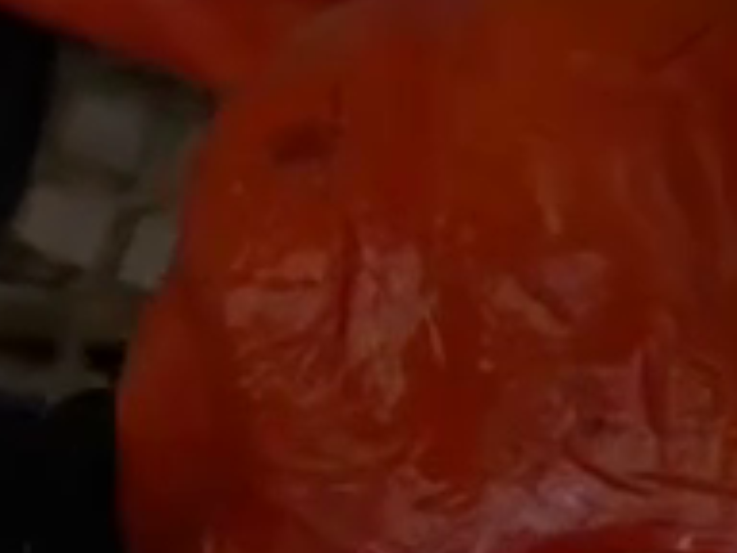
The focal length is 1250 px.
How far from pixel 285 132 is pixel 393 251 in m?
0.014

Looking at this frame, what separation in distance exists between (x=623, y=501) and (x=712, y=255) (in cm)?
1.9

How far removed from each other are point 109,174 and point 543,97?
20.2cm

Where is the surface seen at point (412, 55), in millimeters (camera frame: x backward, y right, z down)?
(-94, 3, -17)

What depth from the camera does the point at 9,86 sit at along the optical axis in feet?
0.730

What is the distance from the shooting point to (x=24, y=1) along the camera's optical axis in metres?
0.220

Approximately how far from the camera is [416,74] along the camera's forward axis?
0.093 meters

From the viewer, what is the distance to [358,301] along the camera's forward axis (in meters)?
0.091

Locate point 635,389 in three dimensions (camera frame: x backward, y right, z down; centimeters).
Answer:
(-8.6, 1.9, 0.8)

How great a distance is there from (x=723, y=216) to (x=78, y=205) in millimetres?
212

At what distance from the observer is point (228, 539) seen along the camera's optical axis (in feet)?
0.317

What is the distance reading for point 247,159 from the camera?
3.80 inches

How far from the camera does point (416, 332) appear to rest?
0.293ft

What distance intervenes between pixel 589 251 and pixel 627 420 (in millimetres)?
13

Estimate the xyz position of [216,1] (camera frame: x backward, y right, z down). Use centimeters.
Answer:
(-22.8, -2.7, -5.0)

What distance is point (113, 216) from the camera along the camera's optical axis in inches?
11.06

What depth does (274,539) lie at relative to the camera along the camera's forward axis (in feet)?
0.314
